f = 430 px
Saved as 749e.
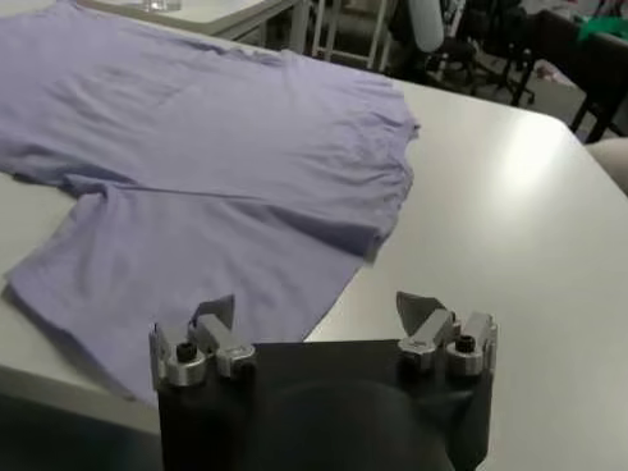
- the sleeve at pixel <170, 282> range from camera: 246 mm.
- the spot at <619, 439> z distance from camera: 202 mm.
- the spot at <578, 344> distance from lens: 250 mm.
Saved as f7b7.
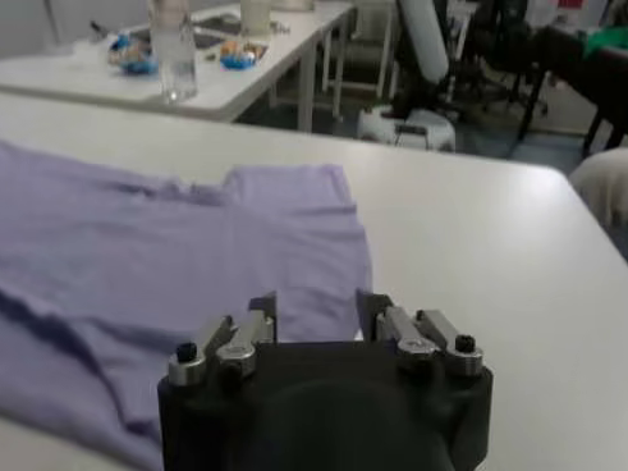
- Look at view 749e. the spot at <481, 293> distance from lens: 276 mm.
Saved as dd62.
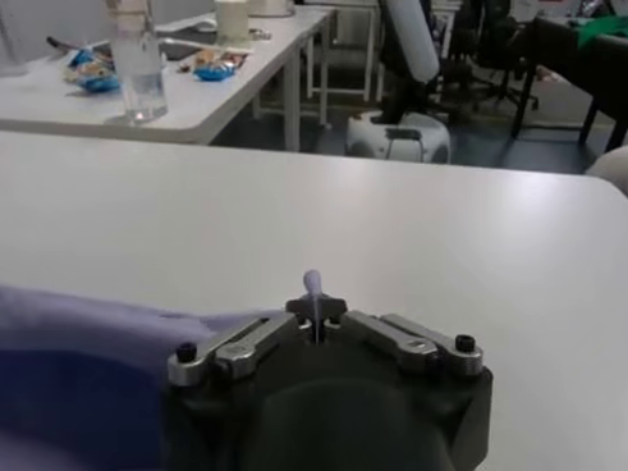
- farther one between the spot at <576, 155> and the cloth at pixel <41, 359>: The spot at <576, 155>.
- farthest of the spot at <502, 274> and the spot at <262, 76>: The spot at <262, 76>.
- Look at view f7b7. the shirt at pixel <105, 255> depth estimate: 420 mm.
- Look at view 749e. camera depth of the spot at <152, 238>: 273 mm.
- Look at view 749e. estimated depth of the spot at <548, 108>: 3482 mm.
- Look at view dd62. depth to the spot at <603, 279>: 363 mm.
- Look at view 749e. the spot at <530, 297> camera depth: 280 mm.
